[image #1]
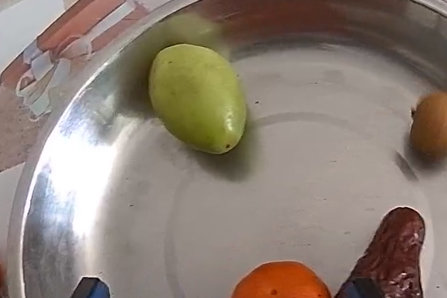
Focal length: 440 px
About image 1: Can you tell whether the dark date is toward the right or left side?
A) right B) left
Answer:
A) right
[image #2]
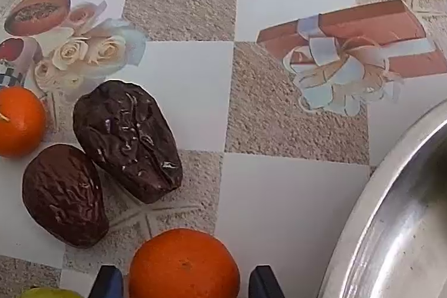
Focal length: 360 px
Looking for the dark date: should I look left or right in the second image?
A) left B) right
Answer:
A) left
